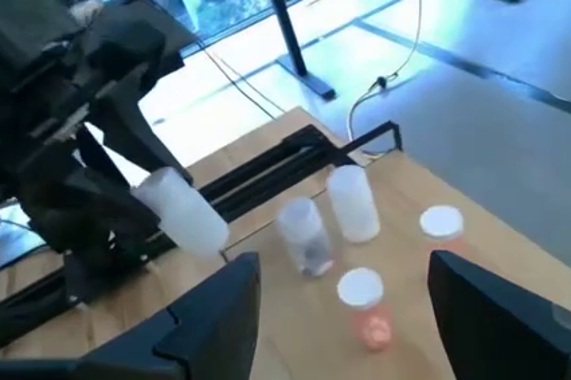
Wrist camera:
the white cap near (360,285) along-axis distance ahead of gripper (inches) = 5.0
the white cap near (360,285) sideways distance from gripper (inches; use signs: + is right) = 0.7
the white cap near (360,285) offset above or below gripper aim (wrist camera) (inches; positive means down) = 3.4
